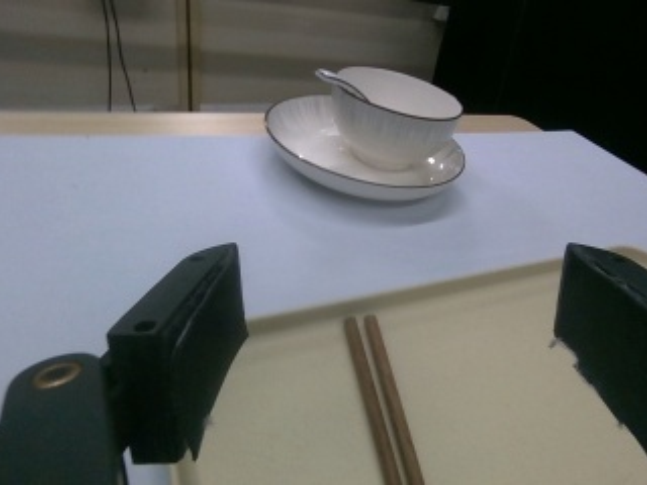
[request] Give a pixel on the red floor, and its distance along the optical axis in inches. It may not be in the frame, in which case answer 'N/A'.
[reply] N/A
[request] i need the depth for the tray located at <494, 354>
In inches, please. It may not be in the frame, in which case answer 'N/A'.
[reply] 9.6
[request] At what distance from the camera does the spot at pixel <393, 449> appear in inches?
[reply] 7.6
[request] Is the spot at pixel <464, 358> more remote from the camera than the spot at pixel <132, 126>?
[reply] No.
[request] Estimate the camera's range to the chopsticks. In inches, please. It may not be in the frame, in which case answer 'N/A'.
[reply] 8.3
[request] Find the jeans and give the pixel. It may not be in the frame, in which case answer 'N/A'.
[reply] N/A
